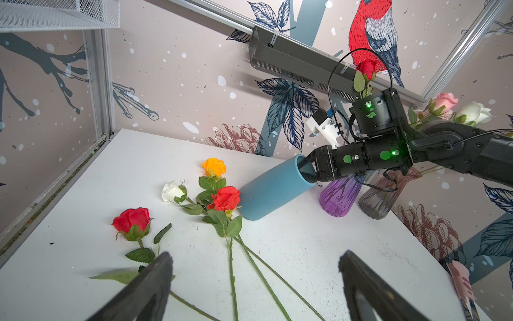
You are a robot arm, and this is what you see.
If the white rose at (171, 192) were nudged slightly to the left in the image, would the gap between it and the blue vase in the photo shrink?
no
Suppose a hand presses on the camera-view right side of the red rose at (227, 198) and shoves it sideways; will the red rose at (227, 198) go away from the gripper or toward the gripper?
away from the gripper
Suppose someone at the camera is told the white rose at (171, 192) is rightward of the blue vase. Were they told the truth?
no
